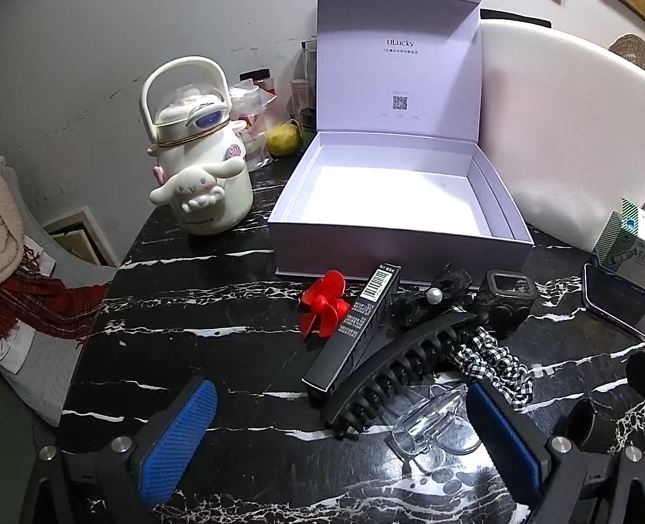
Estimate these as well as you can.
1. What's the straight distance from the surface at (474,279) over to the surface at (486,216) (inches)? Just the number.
4.6
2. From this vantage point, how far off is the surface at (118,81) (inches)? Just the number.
19.0
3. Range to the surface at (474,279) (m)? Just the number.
0.242
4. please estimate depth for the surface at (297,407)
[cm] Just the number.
18.6
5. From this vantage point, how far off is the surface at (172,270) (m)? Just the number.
0.300
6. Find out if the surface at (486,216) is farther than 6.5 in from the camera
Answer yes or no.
yes
